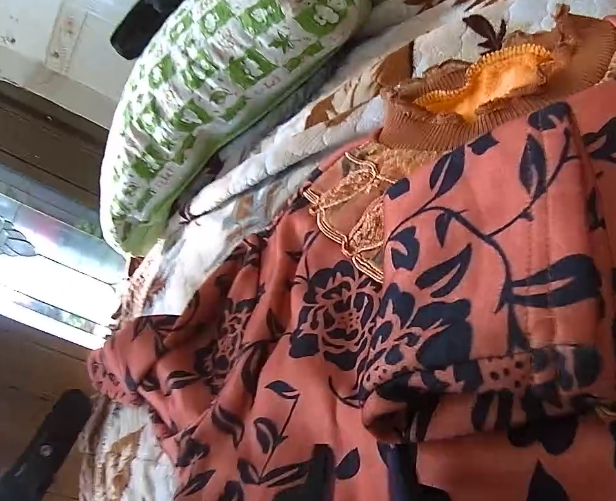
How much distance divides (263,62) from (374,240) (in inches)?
10.54

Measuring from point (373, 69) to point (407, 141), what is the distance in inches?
4.97

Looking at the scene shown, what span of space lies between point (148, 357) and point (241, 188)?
19.9 cm

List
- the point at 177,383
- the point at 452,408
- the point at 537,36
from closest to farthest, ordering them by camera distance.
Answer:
the point at 452,408 < the point at 537,36 < the point at 177,383

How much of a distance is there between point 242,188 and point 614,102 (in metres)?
0.336

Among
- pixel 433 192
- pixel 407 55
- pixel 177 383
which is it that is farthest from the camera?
pixel 407 55

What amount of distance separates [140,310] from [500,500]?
566 mm

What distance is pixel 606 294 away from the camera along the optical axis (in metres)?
0.087

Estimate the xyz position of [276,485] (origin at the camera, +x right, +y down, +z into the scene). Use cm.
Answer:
(-1.7, 10.7, 15.9)

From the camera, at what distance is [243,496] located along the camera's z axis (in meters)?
0.167

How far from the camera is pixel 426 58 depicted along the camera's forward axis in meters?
0.274

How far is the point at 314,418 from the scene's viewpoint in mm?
169

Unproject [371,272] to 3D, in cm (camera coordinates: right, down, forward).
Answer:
(3.2, 1.1, 20.0)

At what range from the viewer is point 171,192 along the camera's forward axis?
0.515m

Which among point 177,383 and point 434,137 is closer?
point 434,137

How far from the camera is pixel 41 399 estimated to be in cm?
75.9

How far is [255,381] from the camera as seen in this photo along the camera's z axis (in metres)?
0.217

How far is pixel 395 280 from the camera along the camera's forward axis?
14.8cm

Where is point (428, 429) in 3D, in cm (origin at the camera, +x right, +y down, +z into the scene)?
(4.1, 5.9, 11.9)

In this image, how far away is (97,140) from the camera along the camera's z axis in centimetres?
102.2

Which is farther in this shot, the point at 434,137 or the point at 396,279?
the point at 434,137

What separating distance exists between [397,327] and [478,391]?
0.037 meters

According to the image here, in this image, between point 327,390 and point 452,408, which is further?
point 327,390
